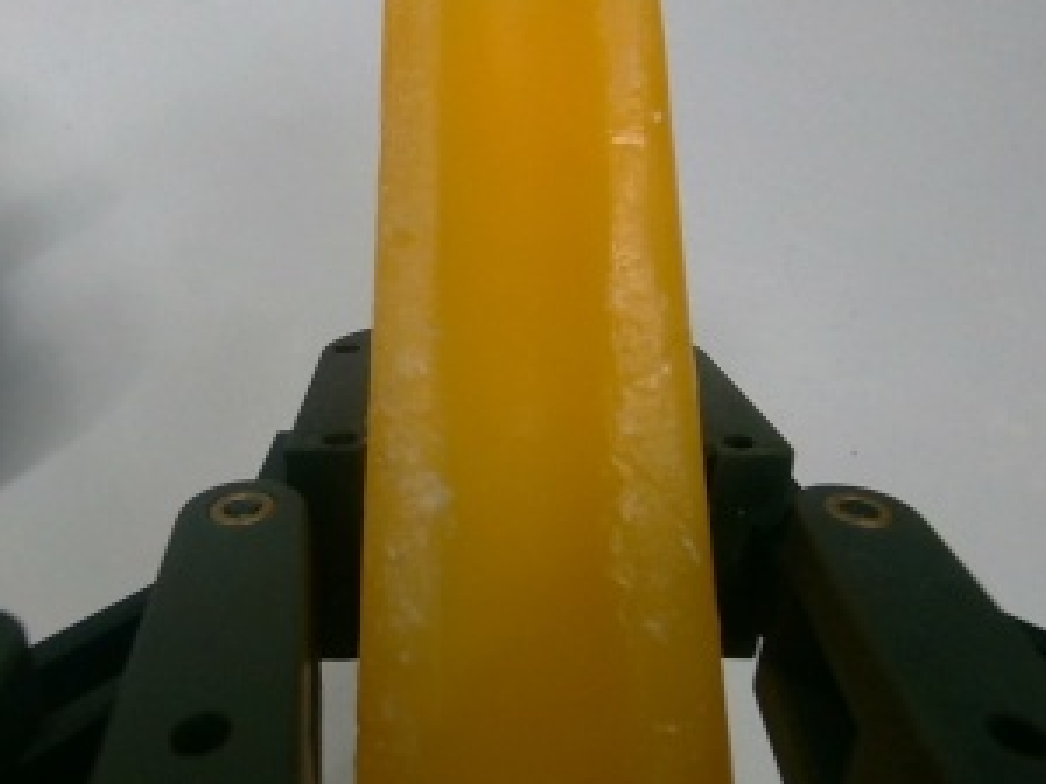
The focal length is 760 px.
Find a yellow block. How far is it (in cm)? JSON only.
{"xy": [543, 712], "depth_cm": 6.6}
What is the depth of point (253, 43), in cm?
23.4
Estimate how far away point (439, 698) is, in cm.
6.7
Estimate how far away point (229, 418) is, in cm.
19.8
